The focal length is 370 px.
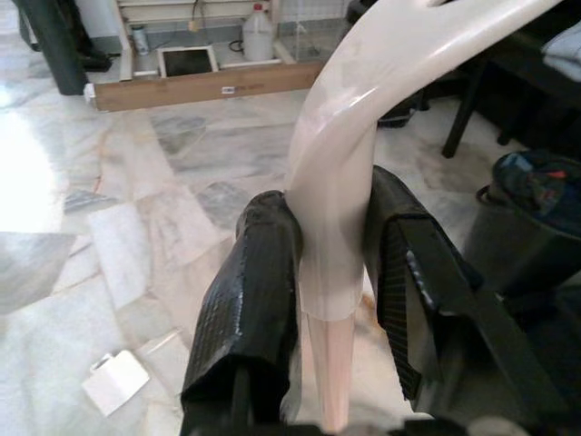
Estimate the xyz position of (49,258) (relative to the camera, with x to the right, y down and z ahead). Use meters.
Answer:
(-0.664, 0.125, 1.005)

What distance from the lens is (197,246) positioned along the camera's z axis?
1049mm

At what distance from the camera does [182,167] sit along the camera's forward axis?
1300 mm

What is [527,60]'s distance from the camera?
1007mm

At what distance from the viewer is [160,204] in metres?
1.164

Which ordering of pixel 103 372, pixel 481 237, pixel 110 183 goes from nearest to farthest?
pixel 103 372 < pixel 481 237 < pixel 110 183

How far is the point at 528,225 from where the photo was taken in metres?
0.831

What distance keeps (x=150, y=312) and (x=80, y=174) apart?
2.110 feet

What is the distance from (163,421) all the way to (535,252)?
0.890 m

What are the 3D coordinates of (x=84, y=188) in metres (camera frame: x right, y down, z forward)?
(-0.681, -0.081, 1.210)

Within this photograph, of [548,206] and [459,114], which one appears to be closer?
[548,206]

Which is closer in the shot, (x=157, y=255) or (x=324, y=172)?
(x=324, y=172)

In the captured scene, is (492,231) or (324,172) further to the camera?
(492,231)

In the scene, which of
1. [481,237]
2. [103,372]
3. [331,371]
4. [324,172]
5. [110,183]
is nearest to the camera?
[324,172]

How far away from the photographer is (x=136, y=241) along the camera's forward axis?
105.6cm

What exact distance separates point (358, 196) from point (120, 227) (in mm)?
1137

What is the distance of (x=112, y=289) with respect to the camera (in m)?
0.943

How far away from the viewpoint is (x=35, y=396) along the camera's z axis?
0.761 metres

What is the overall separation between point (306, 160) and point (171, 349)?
872mm

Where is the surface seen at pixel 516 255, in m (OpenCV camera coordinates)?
(0.545, 0.103, 0.882)

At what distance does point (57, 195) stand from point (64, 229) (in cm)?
16.7

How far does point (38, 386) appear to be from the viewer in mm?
774

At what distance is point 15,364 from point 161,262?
374 mm
